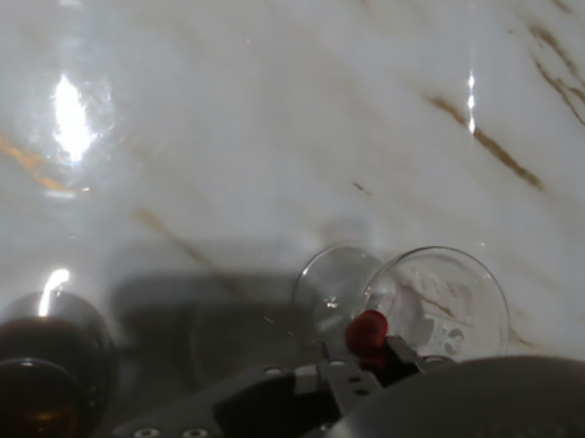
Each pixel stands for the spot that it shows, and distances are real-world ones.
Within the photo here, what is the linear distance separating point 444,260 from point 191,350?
15.2cm

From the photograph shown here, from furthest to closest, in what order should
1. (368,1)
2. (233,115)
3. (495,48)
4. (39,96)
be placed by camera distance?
(495,48) > (368,1) > (233,115) > (39,96)

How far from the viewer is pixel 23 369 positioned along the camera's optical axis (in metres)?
0.19

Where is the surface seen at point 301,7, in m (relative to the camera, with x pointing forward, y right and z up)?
(0.319, 0.005, 0.112)

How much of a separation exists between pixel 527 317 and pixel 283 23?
223 mm

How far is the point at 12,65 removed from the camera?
0.908ft

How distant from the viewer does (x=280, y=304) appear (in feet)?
1.05

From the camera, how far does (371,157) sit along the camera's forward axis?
0.33 meters

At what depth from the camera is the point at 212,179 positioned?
1.009 feet

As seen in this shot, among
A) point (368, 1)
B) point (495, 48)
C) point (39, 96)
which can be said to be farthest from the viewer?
point (495, 48)

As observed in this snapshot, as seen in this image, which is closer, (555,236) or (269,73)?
(269,73)

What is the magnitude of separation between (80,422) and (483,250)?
248 millimetres

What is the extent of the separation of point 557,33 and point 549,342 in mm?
185

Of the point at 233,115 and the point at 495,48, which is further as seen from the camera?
the point at 495,48

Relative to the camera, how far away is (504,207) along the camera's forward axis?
0.36 metres

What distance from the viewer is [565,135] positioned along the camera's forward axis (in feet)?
1.22

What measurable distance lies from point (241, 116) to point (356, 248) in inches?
3.75

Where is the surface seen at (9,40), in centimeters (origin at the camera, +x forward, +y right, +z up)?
(27.6, -13.1, 8.3)

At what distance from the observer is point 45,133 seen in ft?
0.93

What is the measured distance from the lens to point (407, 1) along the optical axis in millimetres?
337

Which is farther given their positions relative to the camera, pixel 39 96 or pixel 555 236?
pixel 555 236

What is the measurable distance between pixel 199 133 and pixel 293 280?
3.63 inches

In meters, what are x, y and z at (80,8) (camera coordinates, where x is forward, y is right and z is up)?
(0.285, -0.101, 0.101)
